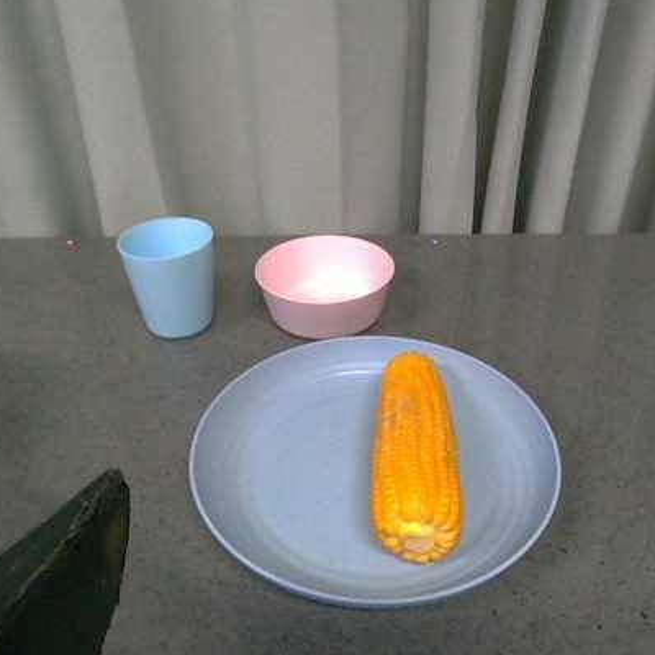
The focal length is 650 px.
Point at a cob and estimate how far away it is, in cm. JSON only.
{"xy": [415, 454], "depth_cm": 36.3}
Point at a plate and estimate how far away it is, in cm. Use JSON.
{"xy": [293, 478], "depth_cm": 40.6}
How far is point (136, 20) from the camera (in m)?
0.60
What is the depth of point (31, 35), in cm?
62.1
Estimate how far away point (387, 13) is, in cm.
61.1
